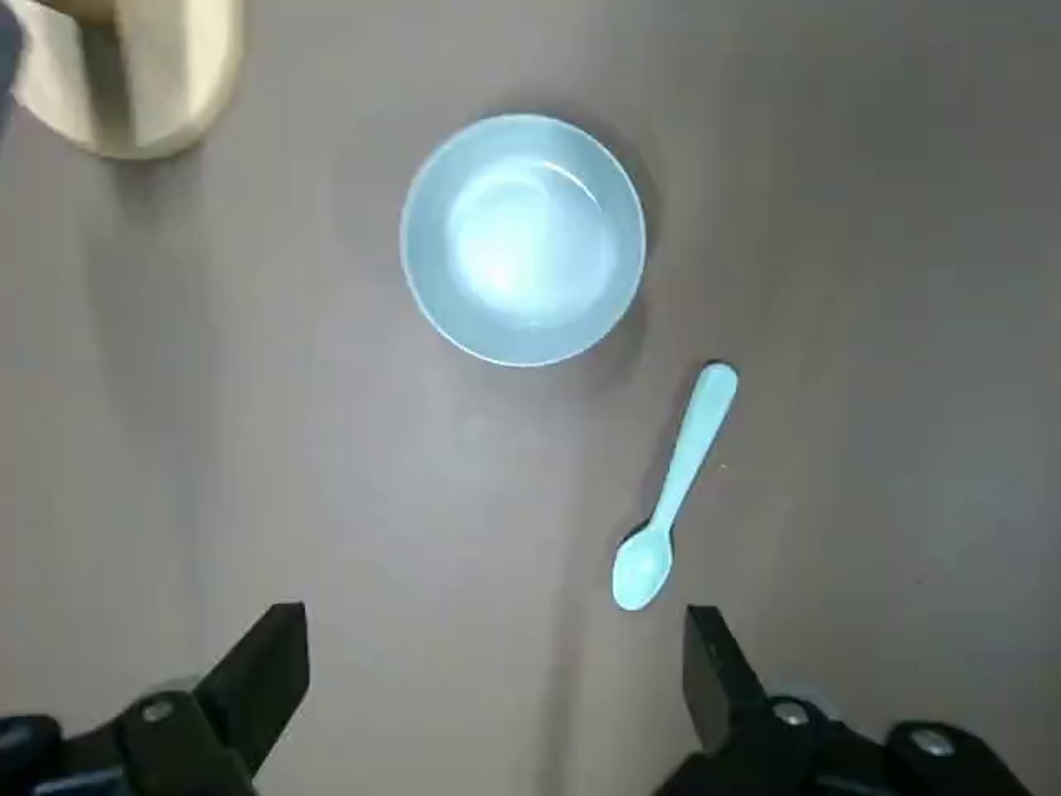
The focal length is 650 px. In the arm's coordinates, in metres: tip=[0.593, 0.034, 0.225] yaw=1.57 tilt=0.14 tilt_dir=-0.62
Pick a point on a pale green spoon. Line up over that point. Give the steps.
Pale green spoon: at (642, 559)
Where the gripper would land: (556, 401)
Gap right in the image ≈ 0.053 m
Gap up in the image ≈ -0.098 m
Image right, in the arm's axes = (cos(yaw), sin(yaw)) = (cos(1.57), sin(1.57)) = (0.001, 1.000)
Image up, in the arm's axes = (-sin(yaw), cos(yaw)) = (-1.000, 0.001)
Move = gap right * image right + gap up * image up = 0.053 * (0.001, 1.000) + (-0.098) * (-1.000, 0.001) = (0.098, 0.053) m
Goal = tip + move = (0.593, 0.034) + (0.098, 0.053) = (0.691, 0.087) m
Distance to move = sqrt(0.098^2 + 0.053^2) = 0.111 m
Lined up before moving (within 0.02 m)? 0.111 >= 0.02, so no
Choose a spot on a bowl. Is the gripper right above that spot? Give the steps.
Bowl: at (521, 216)
Where the gripper would land: (556, 401)
Gap right in the image ≈ -0.018 m
Gap up in the image ≈ 0.104 m
Image right, in the arm's axes = (cos(yaw), sin(yaw)) = (cos(1.57), sin(1.57)) = (0.001, 1.000)
Image up, in the arm's axes = (-sin(yaw), cos(yaw)) = (-1.000, 0.001)
Move = gap right * image right + gap up * image up = -0.018 * (0.001, 1.000) + 0.104 * (-1.000, 0.001) = (-0.104, -0.018) m
Goal = tip + move = (0.593, 0.034) + (-0.104, -0.018) = (0.489, 0.016) m
Distance to move = sqrt((-0.104)^2 + (-0.018)^2) = 0.106 m
Lined up (within 0.02 m)? 0.106 >= 0.02, so no
